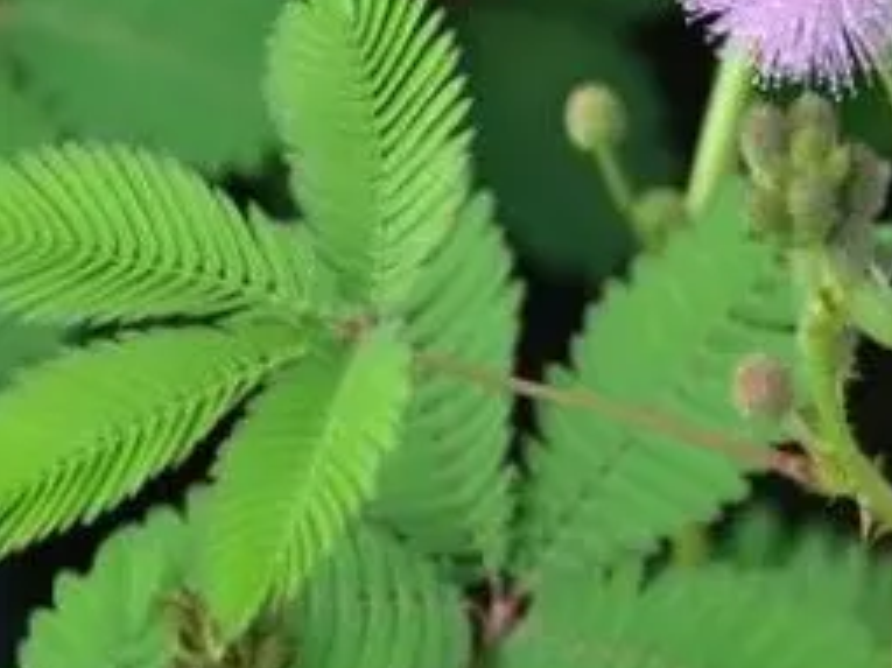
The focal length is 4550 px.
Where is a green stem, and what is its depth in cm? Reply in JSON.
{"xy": [718, 131], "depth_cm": 37.6}
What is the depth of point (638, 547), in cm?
36.0
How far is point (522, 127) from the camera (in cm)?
45.3
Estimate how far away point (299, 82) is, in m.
0.332
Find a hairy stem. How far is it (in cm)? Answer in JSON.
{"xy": [624, 417], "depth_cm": 34.1}
